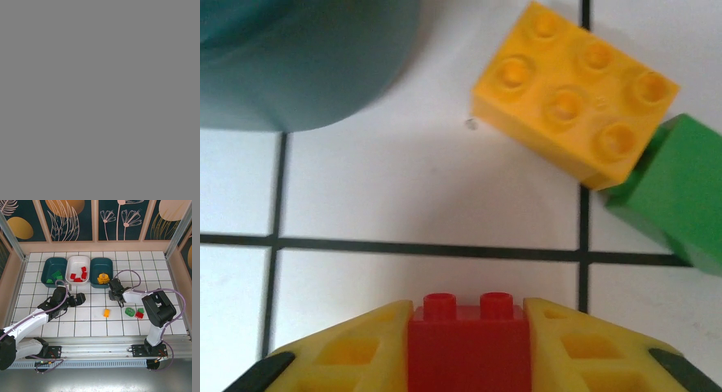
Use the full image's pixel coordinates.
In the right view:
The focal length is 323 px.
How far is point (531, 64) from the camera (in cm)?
8.6
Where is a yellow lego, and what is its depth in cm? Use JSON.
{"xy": [575, 90], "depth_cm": 8.4}
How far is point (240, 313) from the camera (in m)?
0.10
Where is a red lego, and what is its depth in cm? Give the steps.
Location: (469, 351)
Edge pixels: (408, 341), (529, 341)
Size in the image = 529 - 408 = 121 px
True size ≈ 3.0 cm
Depth = focal length × true size / size in the image = 323 × 3.0 / 121 = 8.0 cm
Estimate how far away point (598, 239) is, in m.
0.10
